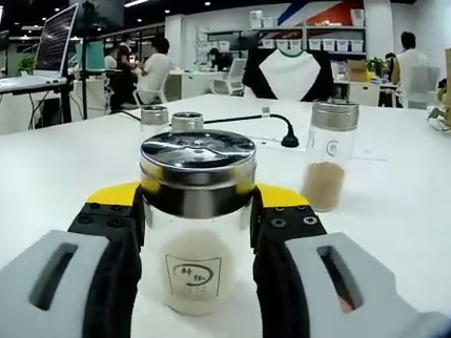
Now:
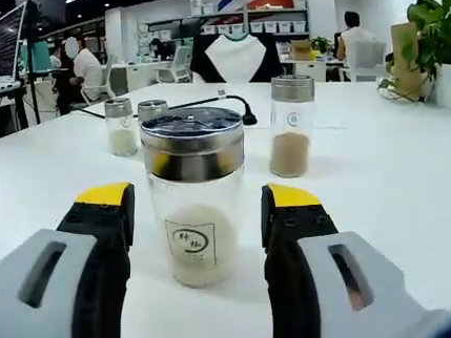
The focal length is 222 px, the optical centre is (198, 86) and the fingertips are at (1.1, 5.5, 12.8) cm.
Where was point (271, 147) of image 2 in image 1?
[305, 176]
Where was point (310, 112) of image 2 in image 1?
[350, 142]
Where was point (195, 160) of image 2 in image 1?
[200, 195]
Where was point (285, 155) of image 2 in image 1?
[318, 187]
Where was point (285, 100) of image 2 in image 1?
[325, 127]
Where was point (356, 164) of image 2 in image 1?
[392, 204]
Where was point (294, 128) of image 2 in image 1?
[332, 158]
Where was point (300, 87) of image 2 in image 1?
[342, 114]
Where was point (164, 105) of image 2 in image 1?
[199, 118]
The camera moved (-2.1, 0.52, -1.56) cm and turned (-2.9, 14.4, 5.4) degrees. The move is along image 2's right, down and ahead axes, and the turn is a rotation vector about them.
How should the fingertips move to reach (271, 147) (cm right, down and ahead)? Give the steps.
Same point in image 1: (305, 176)
Lens distortion: too large to triangulate
Depth ≈ 26.7 cm
Right of the camera ≈ 9.4 cm
Down from the camera ≈ 7.9 cm
From the fingertips = (right, down, depth) − fingertips = (9.4, 7.9, 26.7) − (1.1, 5.5, 12.8) = (8.3, 2.4, 13.9) cm
Between the fingers? no
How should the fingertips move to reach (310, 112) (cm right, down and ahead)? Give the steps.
Same point in image 1: (350, 142)
Lens distortion: too large to triangulate
Depth ≈ 23.5 cm
Right of the camera ≈ 13.1 cm
Down from the camera ≈ 3.1 cm
From the fingertips = (right, down, depth) − fingertips = (13.1, 3.1, 23.5) − (1.1, 5.5, 12.8) = (12.0, -2.4, 10.7) cm
Between the fingers? no
